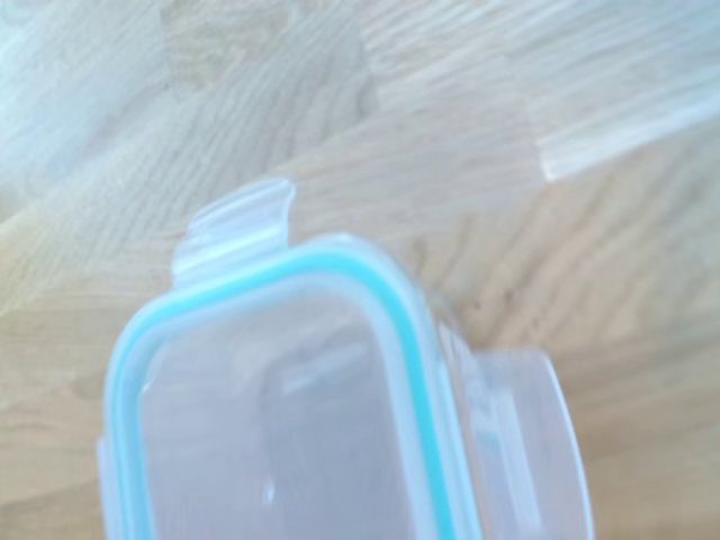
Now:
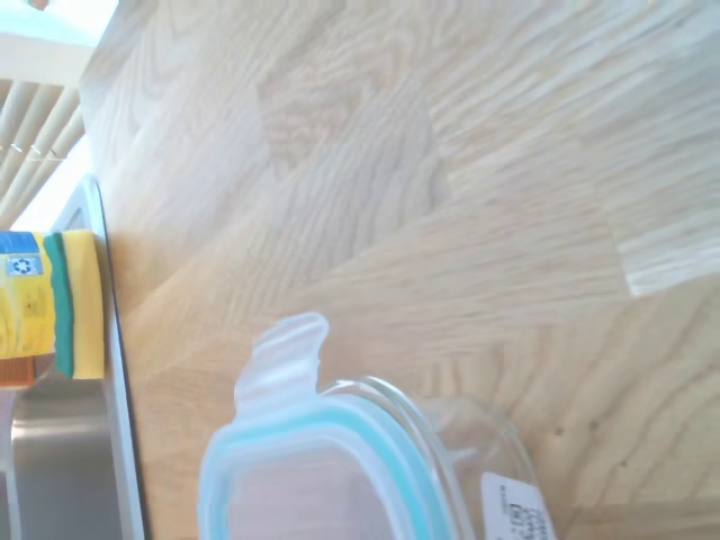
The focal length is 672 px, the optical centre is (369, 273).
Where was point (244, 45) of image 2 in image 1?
out of view
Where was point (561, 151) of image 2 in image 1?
[490, 65]
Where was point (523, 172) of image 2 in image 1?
[453, 84]
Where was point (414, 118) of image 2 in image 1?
[345, 39]
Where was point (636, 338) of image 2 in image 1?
[549, 215]
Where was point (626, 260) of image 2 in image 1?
[543, 152]
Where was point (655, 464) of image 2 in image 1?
[561, 317]
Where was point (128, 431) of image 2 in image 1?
out of view
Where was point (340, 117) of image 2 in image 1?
[261, 39]
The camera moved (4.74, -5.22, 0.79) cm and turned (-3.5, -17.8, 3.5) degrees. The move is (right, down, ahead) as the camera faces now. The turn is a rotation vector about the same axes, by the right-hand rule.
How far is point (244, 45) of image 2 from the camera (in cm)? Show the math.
Match in image 1: out of view, so can't triangulate
Depth by eye ≈ 32.6 cm
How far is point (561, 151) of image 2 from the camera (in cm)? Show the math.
Match in image 1: (490, 65)
Lens distortion: small
With the camera's turn undone = (490, 65) rotated by (3.5, 17.8, -3.5) degrees = (715, -23)
Parallax in y = -23 - 151 = -174 px
Pixels from centre = -23 - 273 = -296 px
Depth = (focal length · move down - pixels from centre · move ahead) / parallax = (672 · (-5.22) - (-296) · 0.79) / (-174) = (-3507.84 - (-233.84)) / (-174) = -3274 / (-174) = 18.8 cm
